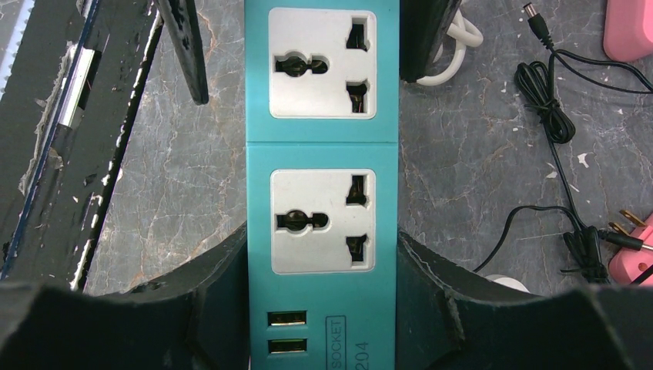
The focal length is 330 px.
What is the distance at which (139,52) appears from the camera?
28.2 cm

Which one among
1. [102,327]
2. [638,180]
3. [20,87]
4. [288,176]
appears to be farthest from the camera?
[20,87]

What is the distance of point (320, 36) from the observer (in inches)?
4.04

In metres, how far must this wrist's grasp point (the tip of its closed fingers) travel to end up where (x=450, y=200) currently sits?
0.135

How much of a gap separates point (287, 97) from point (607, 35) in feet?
0.909

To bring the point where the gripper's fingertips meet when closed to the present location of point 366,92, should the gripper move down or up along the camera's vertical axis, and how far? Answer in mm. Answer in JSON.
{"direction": "up", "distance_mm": 47}

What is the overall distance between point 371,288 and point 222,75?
0.229 meters

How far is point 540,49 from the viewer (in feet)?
0.838

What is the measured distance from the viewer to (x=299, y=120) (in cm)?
10.4

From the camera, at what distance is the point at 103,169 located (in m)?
0.271

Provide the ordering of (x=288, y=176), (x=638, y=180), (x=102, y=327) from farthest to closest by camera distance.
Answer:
1. (x=638, y=180)
2. (x=288, y=176)
3. (x=102, y=327)

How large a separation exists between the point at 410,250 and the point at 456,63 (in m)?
0.188

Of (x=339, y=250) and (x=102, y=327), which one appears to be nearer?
(x=102, y=327)

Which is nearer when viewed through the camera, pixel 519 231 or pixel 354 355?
pixel 354 355

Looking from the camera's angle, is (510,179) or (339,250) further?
(510,179)

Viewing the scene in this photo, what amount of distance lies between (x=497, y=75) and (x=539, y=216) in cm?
11.0

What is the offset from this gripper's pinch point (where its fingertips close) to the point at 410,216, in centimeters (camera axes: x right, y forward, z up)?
(6.5, 9.7, -0.6)

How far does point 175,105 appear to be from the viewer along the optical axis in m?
0.273

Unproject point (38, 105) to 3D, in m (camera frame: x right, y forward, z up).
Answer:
(-0.242, 0.280, 0.068)

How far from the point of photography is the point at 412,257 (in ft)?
0.314

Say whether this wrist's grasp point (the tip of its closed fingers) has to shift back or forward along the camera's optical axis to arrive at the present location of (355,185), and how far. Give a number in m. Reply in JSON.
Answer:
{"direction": "back", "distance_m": 0.040}

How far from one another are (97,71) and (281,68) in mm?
261

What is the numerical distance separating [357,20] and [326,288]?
8.6cm

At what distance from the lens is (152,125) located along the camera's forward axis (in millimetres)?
273

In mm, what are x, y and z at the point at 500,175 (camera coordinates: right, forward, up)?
(130, 245, 8)

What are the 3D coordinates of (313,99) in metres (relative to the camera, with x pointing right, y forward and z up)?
(-0.004, 0.104, 0.027)

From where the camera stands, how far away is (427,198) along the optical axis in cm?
24.7
